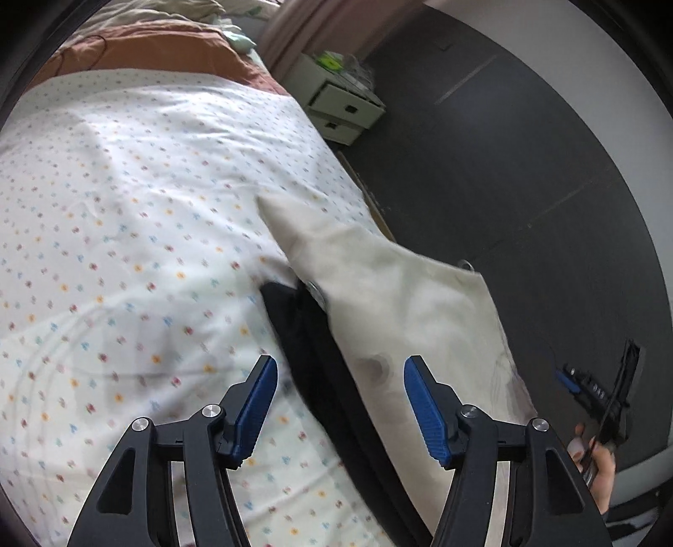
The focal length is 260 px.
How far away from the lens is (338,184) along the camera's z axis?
0.426 meters

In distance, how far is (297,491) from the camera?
18.0 centimetres

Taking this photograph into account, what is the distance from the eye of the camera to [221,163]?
0.284 meters

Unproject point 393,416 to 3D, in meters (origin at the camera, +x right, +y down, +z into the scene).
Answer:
(0.037, 0.082, 0.156)

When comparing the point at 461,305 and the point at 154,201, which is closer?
the point at 154,201

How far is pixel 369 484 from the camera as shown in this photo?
0.202m

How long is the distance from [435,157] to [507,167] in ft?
1.152

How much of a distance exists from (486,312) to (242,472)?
0.358 m

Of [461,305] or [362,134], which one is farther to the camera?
[362,134]

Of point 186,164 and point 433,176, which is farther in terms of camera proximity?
point 433,176

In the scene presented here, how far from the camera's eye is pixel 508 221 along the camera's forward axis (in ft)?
2.938

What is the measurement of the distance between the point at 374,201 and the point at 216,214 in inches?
47.88

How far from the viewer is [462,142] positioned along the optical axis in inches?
36.90

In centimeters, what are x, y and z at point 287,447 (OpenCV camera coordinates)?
(-4.3, 13.5, 19.6)

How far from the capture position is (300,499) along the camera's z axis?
0.177 metres

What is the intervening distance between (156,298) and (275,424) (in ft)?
0.493

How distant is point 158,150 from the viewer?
0.235 m
